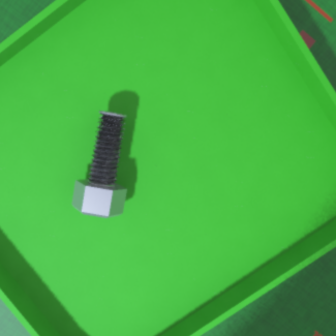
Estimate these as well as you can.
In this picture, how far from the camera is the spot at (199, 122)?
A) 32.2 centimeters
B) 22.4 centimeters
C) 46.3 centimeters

A

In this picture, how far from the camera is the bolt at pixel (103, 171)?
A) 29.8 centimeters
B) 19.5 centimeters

A

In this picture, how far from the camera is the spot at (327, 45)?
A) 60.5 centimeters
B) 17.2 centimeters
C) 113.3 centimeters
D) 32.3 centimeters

D

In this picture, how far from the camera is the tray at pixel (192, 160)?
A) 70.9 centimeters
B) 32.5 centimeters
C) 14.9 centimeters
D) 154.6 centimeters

B

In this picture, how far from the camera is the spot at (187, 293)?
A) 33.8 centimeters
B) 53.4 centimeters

A

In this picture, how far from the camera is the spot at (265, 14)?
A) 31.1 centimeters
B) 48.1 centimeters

A

